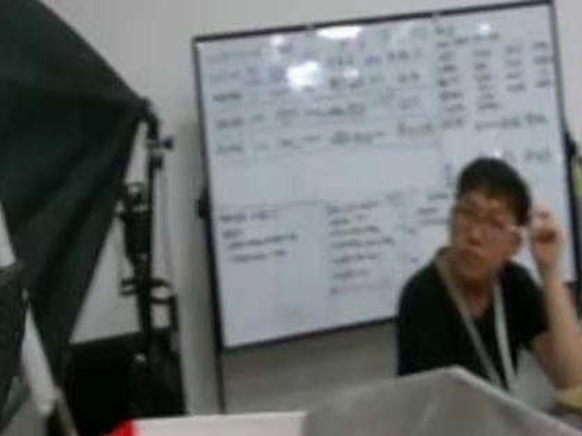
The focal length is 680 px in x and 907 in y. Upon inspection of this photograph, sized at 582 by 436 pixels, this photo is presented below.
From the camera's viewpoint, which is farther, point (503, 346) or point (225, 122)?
point (225, 122)

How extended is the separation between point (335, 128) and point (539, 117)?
2.881 feet

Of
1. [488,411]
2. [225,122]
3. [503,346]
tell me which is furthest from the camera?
[225,122]

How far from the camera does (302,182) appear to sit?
265.9 cm

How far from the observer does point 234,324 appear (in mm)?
2579

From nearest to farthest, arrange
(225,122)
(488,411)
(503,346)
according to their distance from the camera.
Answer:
(488,411)
(503,346)
(225,122)

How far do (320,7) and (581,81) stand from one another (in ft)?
3.77

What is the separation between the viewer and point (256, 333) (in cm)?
259.6

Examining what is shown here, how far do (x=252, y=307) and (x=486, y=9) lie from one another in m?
1.34

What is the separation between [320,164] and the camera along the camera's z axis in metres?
2.68

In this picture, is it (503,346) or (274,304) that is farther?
(274,304)

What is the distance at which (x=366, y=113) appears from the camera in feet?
8.95

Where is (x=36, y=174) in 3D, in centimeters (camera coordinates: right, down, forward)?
(-47.3, -6.0, 121.9)

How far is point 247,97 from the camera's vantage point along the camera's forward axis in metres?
2.63

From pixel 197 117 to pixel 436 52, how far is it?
0.99 m

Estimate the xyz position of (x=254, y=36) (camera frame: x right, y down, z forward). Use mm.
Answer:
(-150, -524, 2640)

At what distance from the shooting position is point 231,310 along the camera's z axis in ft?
8.46

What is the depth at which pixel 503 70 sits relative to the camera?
9.377 feet

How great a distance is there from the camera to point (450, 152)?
2799mm

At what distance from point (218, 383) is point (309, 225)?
23.34 inches

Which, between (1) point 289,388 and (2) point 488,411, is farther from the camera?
(1) point 289,388

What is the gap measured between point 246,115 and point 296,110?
199 mm

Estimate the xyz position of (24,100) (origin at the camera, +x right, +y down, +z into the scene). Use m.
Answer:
(-0.492, -0.161, 1.211)
